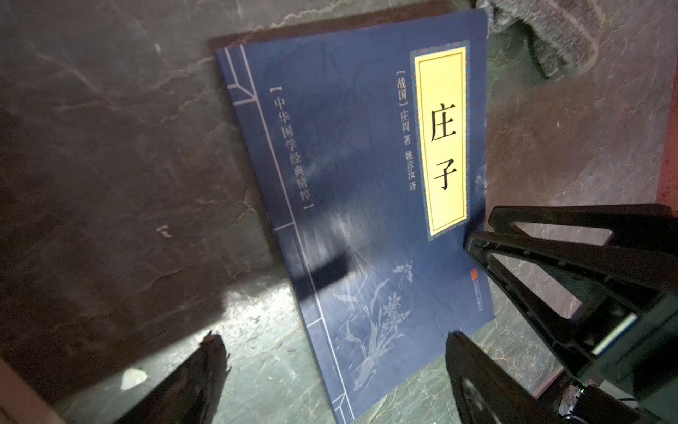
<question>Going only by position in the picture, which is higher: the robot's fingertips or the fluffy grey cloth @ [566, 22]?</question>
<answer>The fluffy grey cloth @ [566, 22]</answer>
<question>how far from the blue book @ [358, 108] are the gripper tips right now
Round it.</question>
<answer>0.10 m</answer>
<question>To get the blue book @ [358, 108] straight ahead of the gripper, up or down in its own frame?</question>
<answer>Up</answer>
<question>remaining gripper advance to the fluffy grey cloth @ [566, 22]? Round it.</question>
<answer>0.10 m</answer>
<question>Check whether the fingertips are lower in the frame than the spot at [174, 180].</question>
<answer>Yes</answer>
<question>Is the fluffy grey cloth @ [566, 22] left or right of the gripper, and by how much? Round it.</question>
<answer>Right by 0.13 m</answer>
